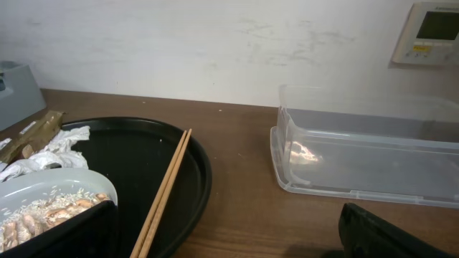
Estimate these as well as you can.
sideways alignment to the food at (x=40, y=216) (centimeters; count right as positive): -22.2
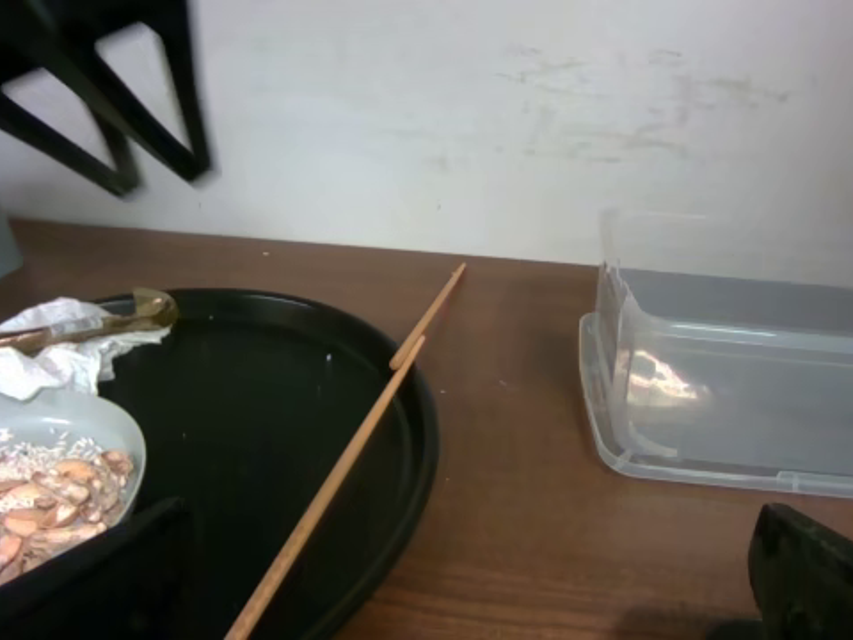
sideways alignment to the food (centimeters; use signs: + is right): -23.7
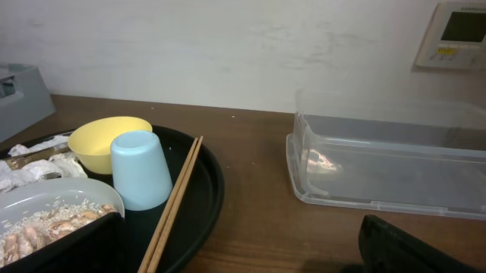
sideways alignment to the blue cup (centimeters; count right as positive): -12.2
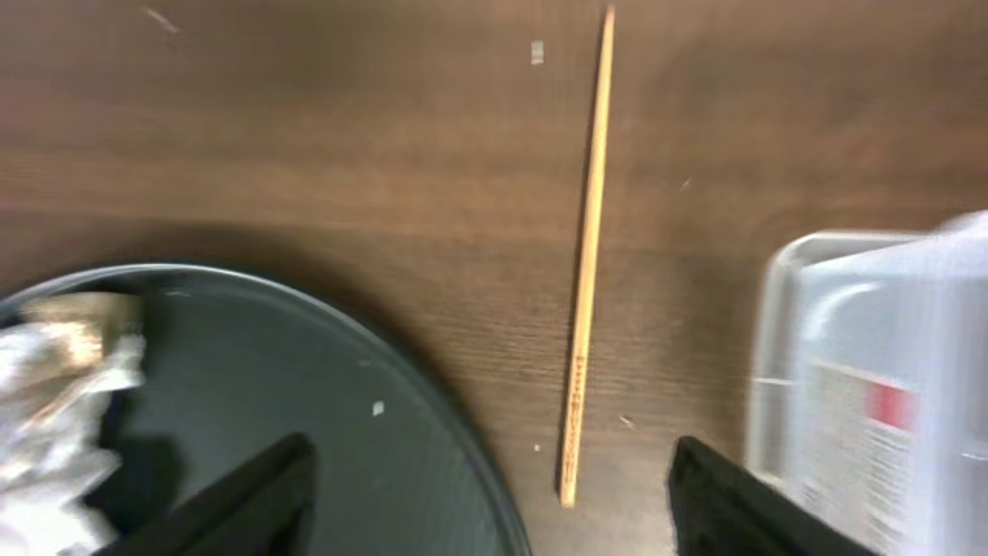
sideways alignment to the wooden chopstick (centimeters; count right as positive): +5.8
